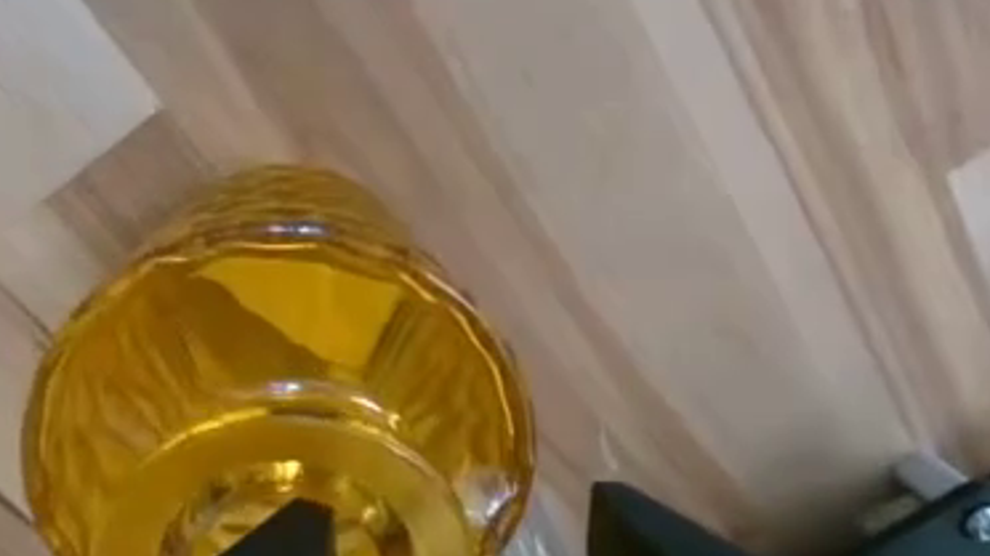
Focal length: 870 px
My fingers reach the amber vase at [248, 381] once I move twenty-eight millimetres left, seventeen millimetres up and seven millimetres forward.
